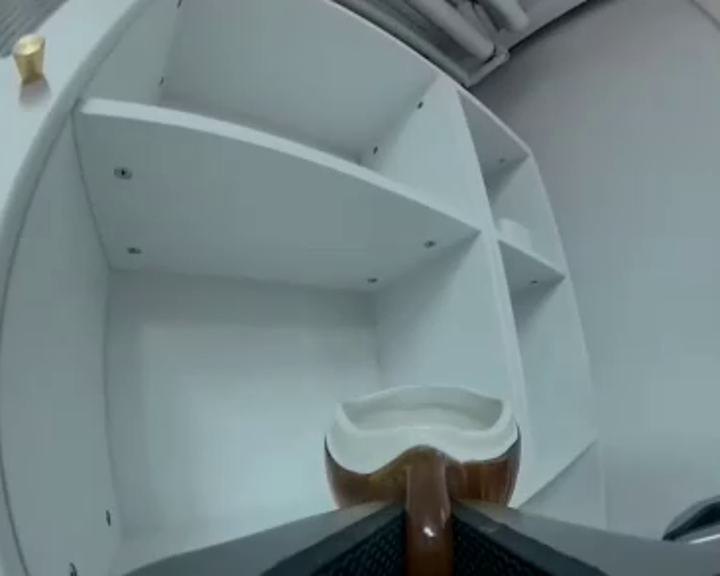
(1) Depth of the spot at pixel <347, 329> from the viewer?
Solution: 489 millimeters
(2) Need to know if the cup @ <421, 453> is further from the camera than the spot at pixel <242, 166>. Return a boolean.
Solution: false
